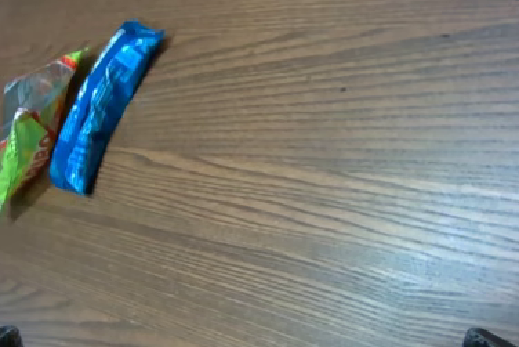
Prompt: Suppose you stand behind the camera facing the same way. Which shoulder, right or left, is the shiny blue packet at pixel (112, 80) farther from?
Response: right

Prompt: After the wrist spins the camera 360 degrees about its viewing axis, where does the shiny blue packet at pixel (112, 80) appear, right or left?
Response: left

